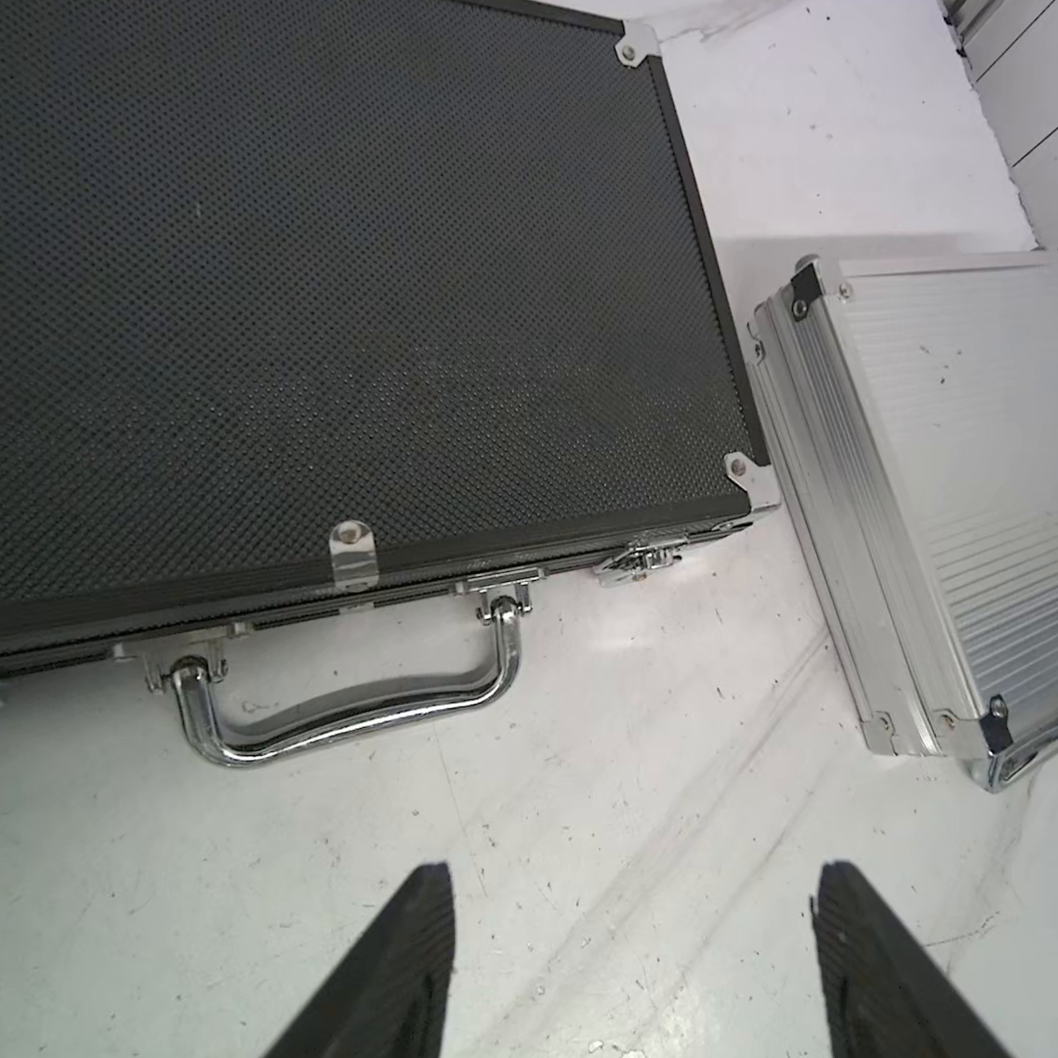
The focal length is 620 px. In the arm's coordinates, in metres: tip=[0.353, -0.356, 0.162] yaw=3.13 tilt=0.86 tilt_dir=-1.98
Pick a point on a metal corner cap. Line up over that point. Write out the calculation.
Metal corner cap: at (634, 47)
Spot straight below the gripper: (442, 806)
Gap right in the picture ~ 0.045 m
Gap up in the picture ~ 0.267 m
Picture right, in the arm's axes = (cos(yaw), sin(yaw)) = (cos(3.13), sin(3.13)) = (-1.000, 0.012)
Picture up, in the arm's axes = (-sin(yaw), cos(yaw)) = (-0.012, -1.000)
Move = gap right * picture right + gap up * picture up = 0.045 * (-1.000, 0.012) + 0.267 * (-0.012, -1.000) = (-0.048, -0.266) m
Target = tip + move = (0.353, -0.356) + (-0.048, -0.266) = (0.305, -0.622) m
Distance to move = sqrt((-0.048)**2 + (-0.266)**2) = 0.270 m
Lined up already (within 0.02 m)? 0.270 >= 0.02, so no
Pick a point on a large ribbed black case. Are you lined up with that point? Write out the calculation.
Large ribbed black case: at (170, 271)
Spot straight below the gripper: (442, 806)
Gap right in the picture ~ -0.092 m
Gap up in the picture ~ 0.133 m
Picture right, in the arm's axes = (cos(yaw), sin(yaw)) = (cos(3.13), sin(3.13)) = (-1.000, 0.012)
Picture up, in the arm's axes = (-sin(yaw), cos(yaw)) = (-0.012, -1.000)
Move = gap right * picture right + gap up * picture up = -0.092 * (-1.000, 0.012) + 0.133 * (-0.012, -1.000) = (0.090, -0.134) m
Target = tip + move = (0.353, -0.356) + (0.090, -0.134) = (0.443, -0.490) m
Distance to move = sqrt(0.090**2 + (-0.134)**2) = 0.161 m
Lined up (within 0.02 m)? 0.161 >= 0.02, so no
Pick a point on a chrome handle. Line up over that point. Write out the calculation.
Chrome handle: at (393, 709)
Spot straight below the gripper: (442, 806)
Gap right in the picture ~ -0.019 m
Gap up in the picture ~ 0.030 m
Picture right, in the arm's axes = (cos(yaw), sin(yaw)) = (cos(3.13), sin(3.13)) = (-1.000, 0.012)
Picture up, in the arm's axes = (-sin(yaw), cos(yaw)) = (-0.012, -1.000)
Move = gap right * picture right + gap up * picture up = -0.019 * (-1.000, 0.012) + 0.030 * (-0.012, -1.000) = (0.019, -0.030) m
Target = tip + move = (0.353, -0.356) + (0.019, -0.030) = (0.372, -0.386) m
Distance to move = sqrt(0.019**2 + (-0.030)**2) = 0.036 m
Lined up already (within 0.02 m)? 0.036 >= 0.02, so no
